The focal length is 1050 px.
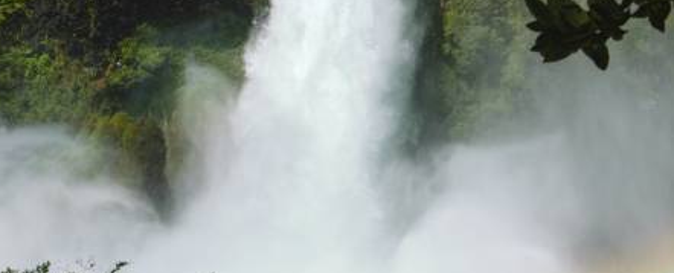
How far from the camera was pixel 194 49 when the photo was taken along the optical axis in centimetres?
2205

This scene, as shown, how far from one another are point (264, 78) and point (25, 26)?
4.91 metres

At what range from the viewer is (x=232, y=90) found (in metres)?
21.6

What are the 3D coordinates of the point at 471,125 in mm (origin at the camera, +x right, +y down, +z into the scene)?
(2530, -204, 19556)

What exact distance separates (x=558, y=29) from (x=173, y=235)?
1984 centimetres

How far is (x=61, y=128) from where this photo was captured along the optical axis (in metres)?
21.9

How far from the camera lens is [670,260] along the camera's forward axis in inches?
711

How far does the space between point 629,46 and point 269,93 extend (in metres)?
7.20

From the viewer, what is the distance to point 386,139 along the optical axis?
1964 centimetres

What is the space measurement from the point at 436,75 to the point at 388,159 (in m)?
1.92

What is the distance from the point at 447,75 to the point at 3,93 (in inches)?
347

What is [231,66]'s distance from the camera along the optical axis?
71.2ft

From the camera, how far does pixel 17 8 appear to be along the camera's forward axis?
22.0 metres

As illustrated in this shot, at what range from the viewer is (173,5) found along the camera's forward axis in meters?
22.0

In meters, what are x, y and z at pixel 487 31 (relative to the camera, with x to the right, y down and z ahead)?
(2.81, -1.98, 19.55)

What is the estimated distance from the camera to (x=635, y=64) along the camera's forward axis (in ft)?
58.0

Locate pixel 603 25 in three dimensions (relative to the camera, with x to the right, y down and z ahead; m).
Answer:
(0.47, -0.20, 1.81)
